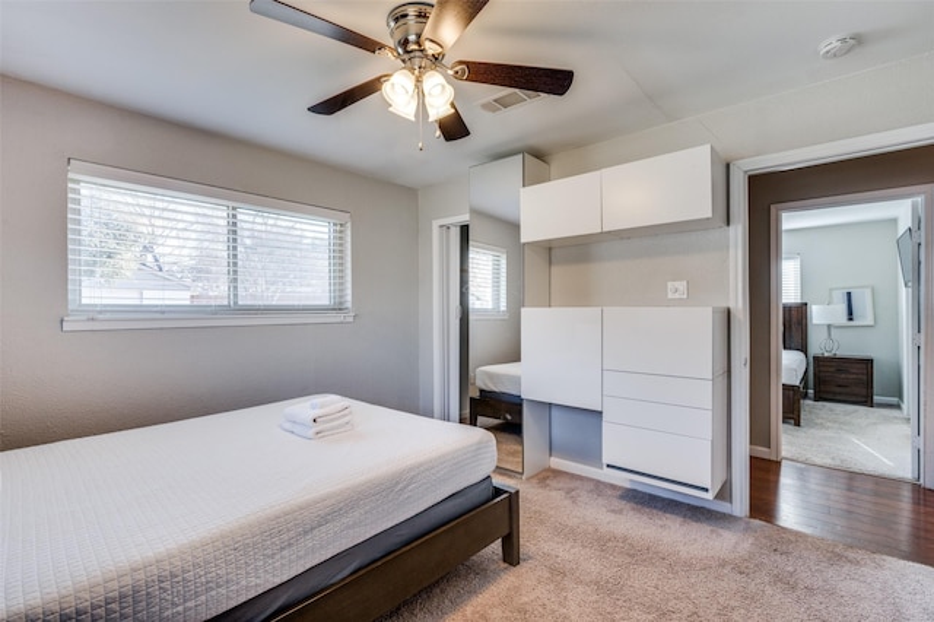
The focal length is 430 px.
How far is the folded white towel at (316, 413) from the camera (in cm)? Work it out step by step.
Endpoints: (282, 416), (350, 410)
Actual size ≈ 33.3 cm
Apparent size = √((350 − 282)² + (416 − 410)²) = 68 px
Distance from the camera = focal length × actual size / apparent size = 430 × 33.3 / 68 = 210.6 cm
